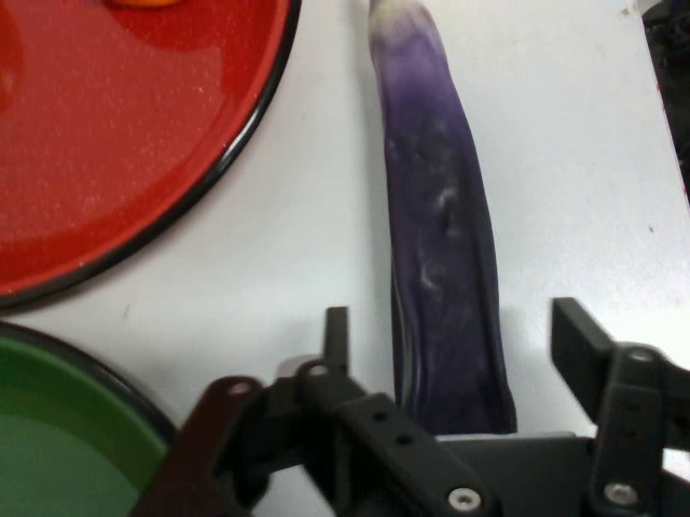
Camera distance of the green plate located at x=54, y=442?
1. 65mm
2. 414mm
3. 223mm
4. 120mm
3
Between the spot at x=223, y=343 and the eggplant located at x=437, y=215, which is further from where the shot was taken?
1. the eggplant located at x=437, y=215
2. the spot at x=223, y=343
2
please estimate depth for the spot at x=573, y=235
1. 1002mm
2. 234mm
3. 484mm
2
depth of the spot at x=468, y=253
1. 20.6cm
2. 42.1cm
1
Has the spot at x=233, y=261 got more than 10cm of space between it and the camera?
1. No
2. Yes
2
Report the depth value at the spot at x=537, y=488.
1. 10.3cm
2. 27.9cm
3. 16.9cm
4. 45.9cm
1
